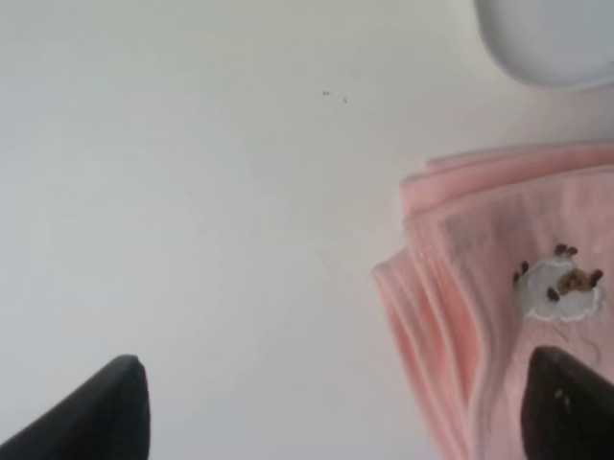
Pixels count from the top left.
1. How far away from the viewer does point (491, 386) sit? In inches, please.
~10.0 inches.
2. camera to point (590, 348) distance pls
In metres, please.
~0.247 metres.
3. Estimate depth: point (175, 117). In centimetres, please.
~25.5 centimetres.
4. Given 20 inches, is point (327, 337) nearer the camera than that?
Yes.
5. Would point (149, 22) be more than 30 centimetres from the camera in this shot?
No.
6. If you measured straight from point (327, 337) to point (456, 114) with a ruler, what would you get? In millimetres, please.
~113 millimetres.
